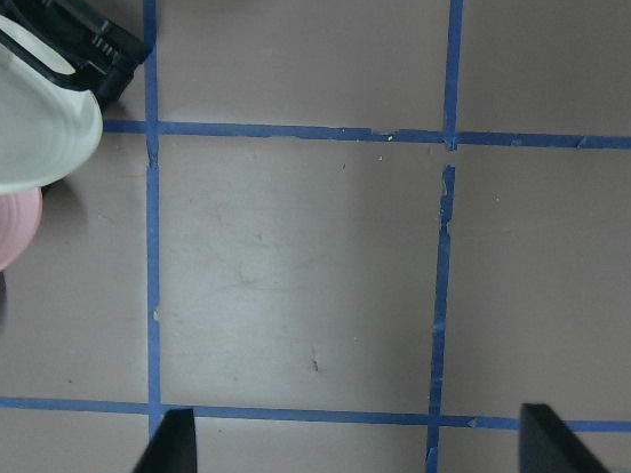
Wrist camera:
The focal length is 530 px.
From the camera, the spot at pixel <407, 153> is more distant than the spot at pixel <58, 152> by 6.5 centimeters.
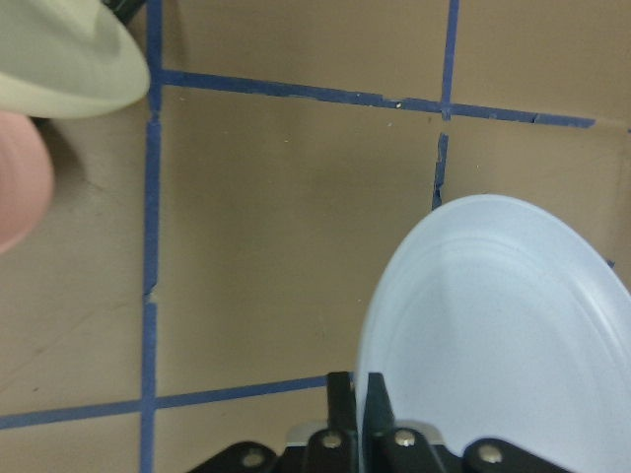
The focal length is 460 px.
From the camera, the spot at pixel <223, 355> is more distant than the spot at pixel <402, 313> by 17.6 centimeters.
